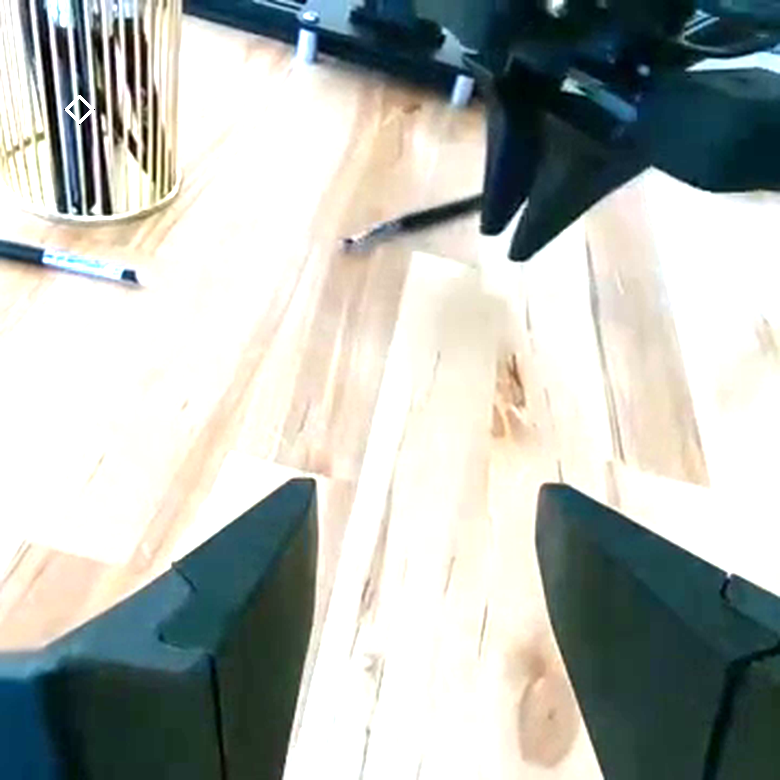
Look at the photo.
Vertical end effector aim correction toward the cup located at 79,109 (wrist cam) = Up
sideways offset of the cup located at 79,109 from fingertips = Left by 0.128 m
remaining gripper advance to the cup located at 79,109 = 0.198 m
